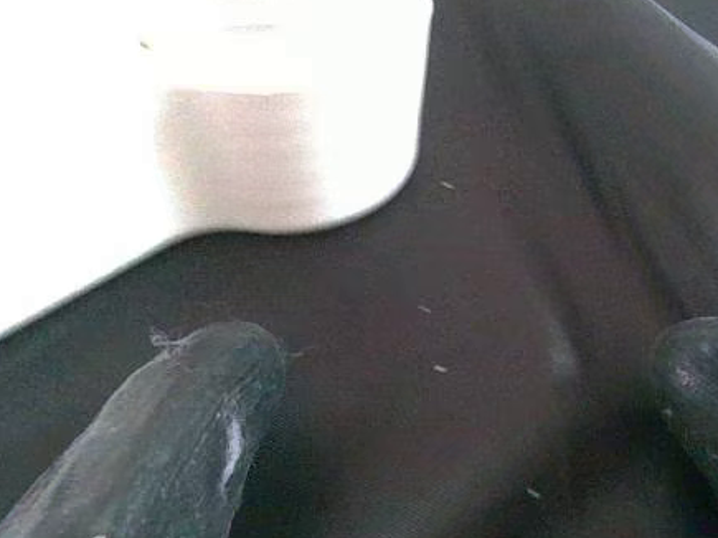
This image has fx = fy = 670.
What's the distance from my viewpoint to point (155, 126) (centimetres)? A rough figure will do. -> 12
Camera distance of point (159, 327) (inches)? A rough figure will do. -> 4
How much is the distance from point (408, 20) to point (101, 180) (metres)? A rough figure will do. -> 0.06
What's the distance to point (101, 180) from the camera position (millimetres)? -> 125
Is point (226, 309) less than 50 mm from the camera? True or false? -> False.
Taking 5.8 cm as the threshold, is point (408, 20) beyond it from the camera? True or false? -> True.
